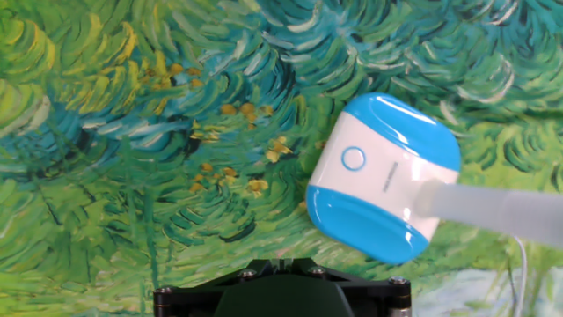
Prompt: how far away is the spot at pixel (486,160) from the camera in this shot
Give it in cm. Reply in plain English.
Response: 49.4 centimeters or so.

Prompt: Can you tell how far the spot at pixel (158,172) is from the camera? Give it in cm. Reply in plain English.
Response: I'd say 41.2 centimeters.

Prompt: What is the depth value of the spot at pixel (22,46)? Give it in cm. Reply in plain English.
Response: I'd estimate 38.4 centimeters.

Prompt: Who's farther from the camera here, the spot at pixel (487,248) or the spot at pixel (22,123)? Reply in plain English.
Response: I think the spot at pixel (487,248).

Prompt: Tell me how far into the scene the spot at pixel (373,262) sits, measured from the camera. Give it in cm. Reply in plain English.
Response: It's 46.3 centimeters away.

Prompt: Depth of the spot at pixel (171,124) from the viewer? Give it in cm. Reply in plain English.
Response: About 41.4 centimeters from the camera.

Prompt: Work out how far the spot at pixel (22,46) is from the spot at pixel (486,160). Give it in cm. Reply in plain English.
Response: Best guess: 52.7 centimeters.

